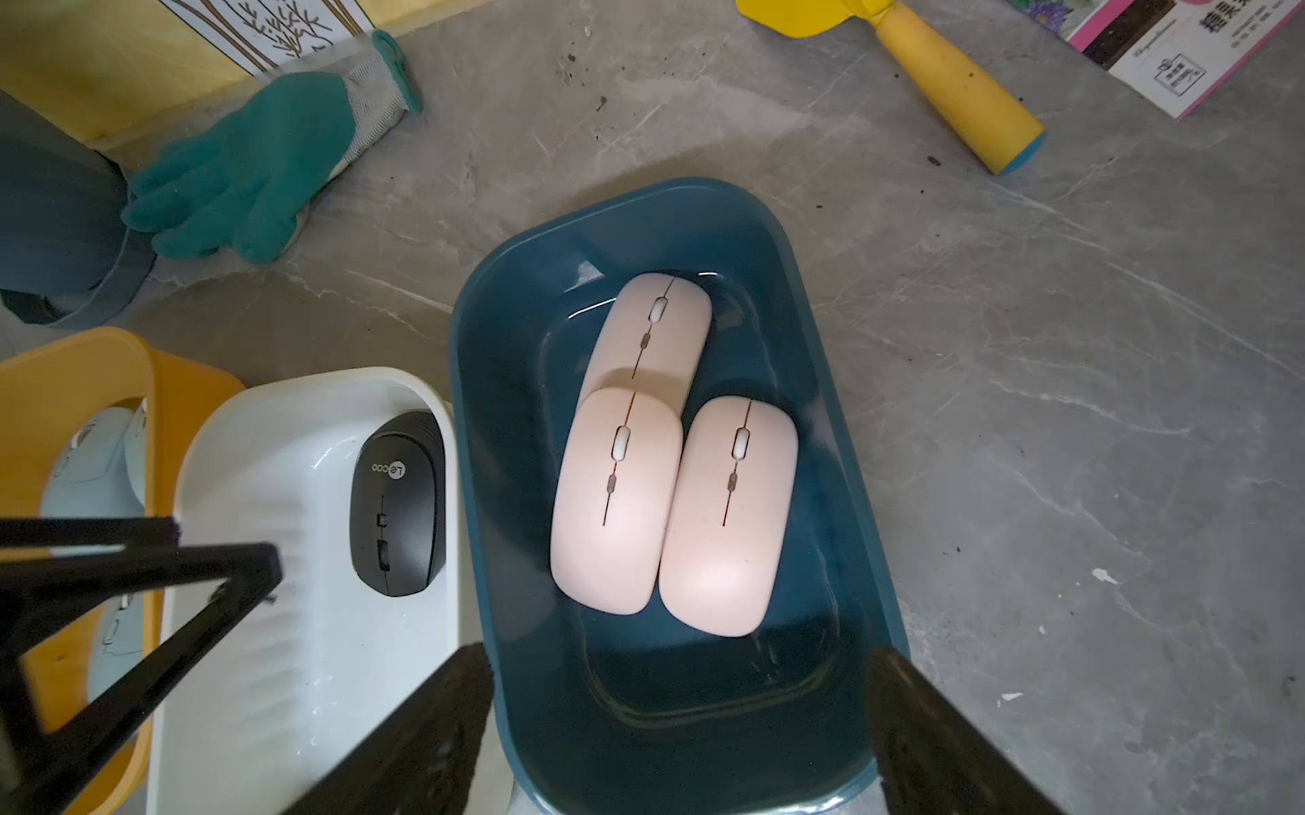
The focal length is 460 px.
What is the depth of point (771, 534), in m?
0.218
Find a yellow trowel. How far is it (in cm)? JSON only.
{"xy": [947, 77], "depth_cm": 23.7}
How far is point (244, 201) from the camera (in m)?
0.324
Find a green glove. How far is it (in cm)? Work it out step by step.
Location: (262, 164)
Edges: (152, 248), (409, 82)
Apparent size = sqrt((409 - 152)**2 + (248 - 82)**2) = 306 px
Actual size ~ 21.8 cm
Depth = focal length * actual size / apparent size = 460 * 21.8 / 306 = 32.8 cm
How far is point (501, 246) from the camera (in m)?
0.220
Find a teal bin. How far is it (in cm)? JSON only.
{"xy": [777, 233], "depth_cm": 19.6}
